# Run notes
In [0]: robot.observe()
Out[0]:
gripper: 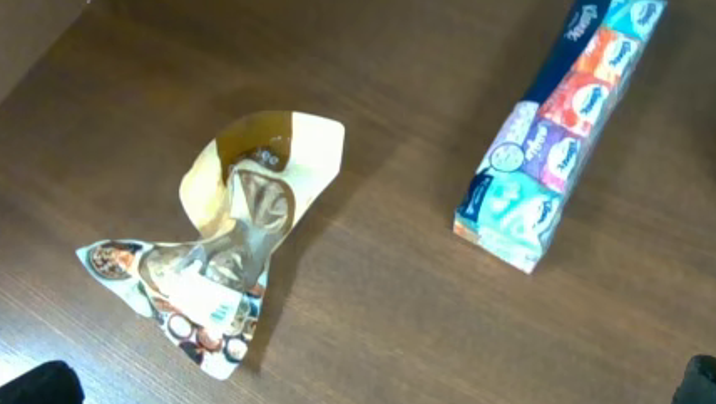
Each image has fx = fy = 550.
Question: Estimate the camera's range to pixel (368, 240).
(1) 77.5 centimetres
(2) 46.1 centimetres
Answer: 2

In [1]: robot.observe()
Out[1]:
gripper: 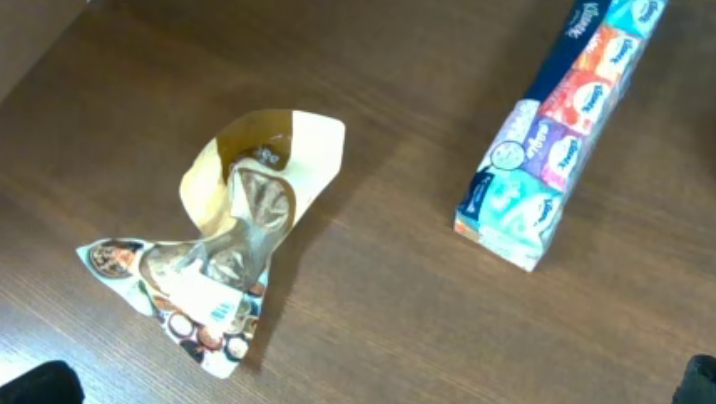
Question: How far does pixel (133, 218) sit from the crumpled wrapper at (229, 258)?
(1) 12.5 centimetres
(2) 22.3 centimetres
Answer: 1

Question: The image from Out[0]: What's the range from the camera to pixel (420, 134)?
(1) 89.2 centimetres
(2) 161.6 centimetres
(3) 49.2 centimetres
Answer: 3

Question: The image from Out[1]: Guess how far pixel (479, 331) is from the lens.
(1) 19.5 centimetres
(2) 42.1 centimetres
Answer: 2

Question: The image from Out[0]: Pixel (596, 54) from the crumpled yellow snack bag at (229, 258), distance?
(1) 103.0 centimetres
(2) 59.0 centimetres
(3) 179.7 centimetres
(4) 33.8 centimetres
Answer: 4

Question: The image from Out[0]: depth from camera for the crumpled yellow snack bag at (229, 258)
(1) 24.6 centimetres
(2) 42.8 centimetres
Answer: 2

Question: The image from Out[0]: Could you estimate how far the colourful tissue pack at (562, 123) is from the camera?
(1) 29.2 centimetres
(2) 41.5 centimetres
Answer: 2

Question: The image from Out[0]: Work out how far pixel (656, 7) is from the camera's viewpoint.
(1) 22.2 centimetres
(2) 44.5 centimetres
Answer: 2

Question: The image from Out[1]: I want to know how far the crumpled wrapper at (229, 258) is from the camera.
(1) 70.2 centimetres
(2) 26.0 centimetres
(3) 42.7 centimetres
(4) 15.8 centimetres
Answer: 3

